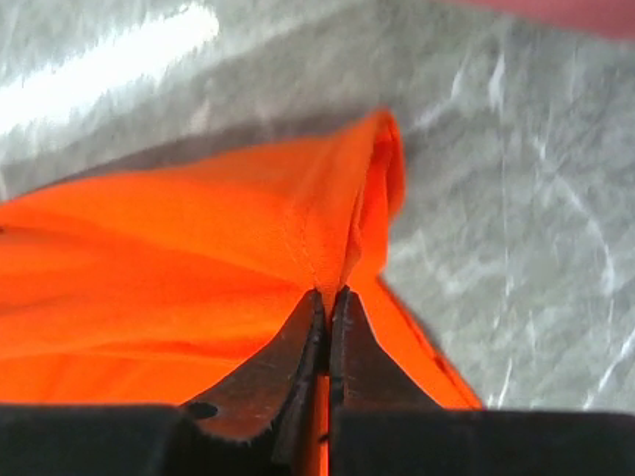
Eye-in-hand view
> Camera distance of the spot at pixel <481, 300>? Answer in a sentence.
It's about 266 mm away.
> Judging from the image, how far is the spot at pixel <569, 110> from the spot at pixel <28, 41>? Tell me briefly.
Roughly 221 mm.
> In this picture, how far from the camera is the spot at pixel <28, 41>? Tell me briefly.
238 mm, roughly.
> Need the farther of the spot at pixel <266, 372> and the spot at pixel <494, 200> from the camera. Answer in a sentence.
The spot at pixel <494, 200> is further.
